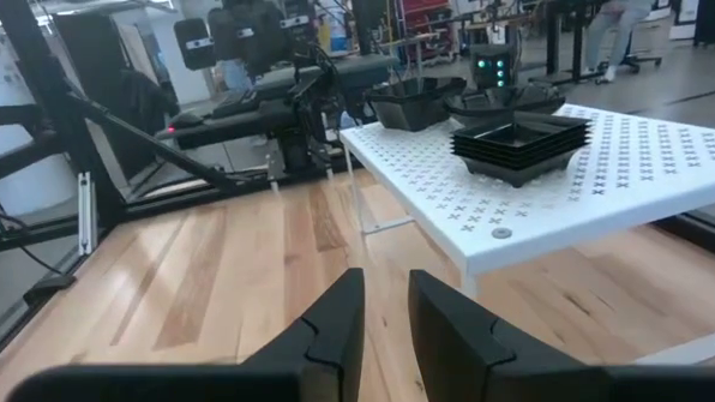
Distance of the white perforated metal rack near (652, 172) from the gripper fingertips? -> Roughly 0.211 m.
